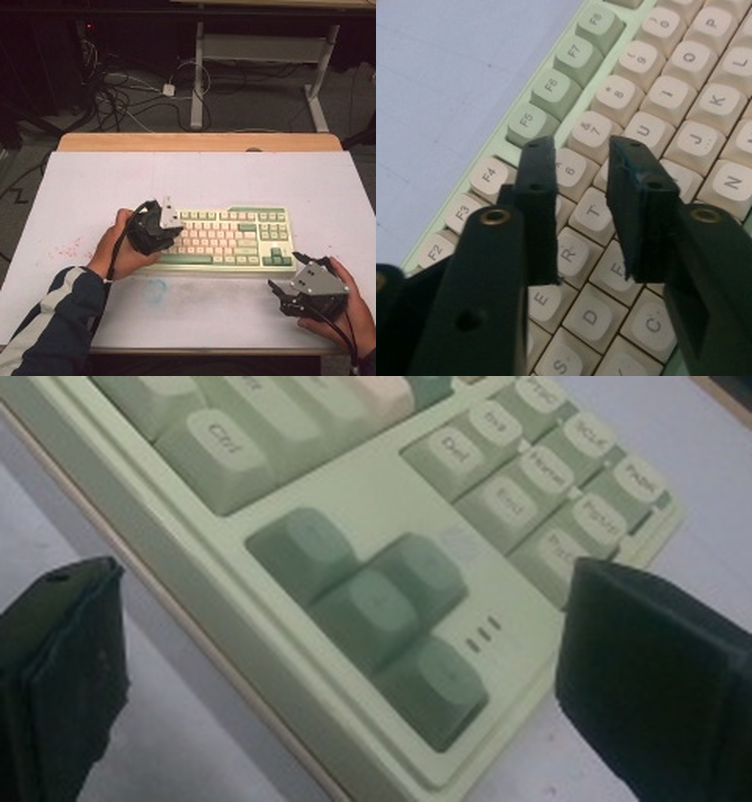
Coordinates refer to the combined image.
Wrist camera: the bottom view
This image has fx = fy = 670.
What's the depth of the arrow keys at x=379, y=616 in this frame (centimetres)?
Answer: 13.3 cm
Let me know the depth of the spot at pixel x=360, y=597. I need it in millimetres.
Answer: 134 mm
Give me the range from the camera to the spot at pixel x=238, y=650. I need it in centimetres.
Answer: 13.4 cm
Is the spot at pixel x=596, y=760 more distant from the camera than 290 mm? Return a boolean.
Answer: false
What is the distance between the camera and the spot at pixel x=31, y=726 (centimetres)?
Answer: 6.4 cm
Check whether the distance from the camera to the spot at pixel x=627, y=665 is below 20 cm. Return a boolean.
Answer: true
